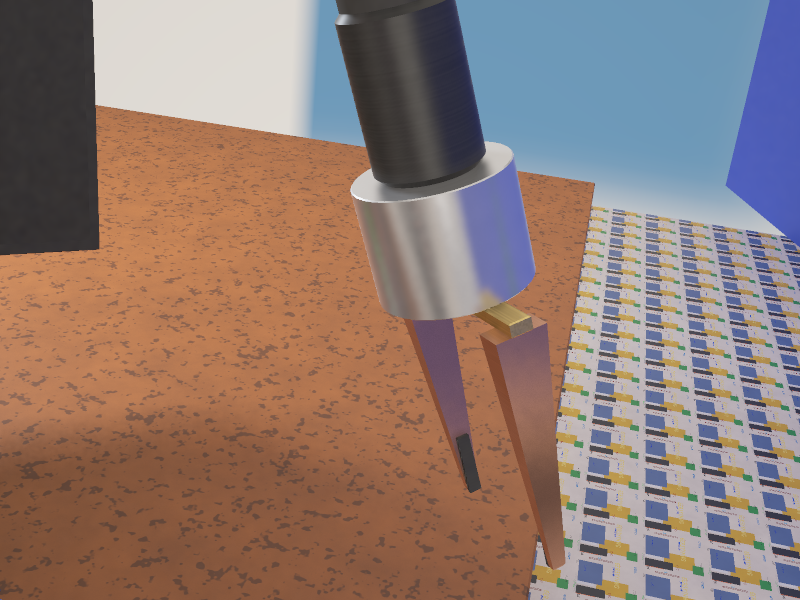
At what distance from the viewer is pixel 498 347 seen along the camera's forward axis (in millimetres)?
368

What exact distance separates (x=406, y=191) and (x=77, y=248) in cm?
71.8

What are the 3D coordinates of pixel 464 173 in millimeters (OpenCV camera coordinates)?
(24, -47, 376)

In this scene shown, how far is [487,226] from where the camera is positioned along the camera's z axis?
0.371 metres

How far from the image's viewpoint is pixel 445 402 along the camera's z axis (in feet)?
1.536

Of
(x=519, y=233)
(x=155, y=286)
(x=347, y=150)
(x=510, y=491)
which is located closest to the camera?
(x=519, y=233)

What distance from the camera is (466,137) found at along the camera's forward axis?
369 mm

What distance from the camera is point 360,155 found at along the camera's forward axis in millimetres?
1908

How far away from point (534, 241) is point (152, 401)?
28.99 inches

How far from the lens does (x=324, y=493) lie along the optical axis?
3.006ft

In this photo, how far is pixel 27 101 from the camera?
93.5 cm

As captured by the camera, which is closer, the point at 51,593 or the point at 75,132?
the point at 51,593

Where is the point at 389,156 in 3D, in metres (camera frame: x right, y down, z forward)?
(-0.004, -0.053, 0.370)

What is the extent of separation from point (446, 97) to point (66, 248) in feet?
2.415

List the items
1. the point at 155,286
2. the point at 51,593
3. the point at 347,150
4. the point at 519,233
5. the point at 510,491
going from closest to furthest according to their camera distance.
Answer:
the point at 519,233
the point at 51,593
the point at 510,491
the point at 155,286
the point at 347,150

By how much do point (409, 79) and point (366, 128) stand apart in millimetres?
28

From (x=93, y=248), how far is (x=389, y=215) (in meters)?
0.717

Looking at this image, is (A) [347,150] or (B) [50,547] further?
(A) [347,150]

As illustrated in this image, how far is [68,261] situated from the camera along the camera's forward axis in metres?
1.331

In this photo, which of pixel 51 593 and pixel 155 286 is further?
pixel 155 286

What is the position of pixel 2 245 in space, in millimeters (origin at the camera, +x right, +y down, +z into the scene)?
(-386, -53, 982)

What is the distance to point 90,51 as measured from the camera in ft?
3.080

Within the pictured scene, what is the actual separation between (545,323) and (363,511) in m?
0.561
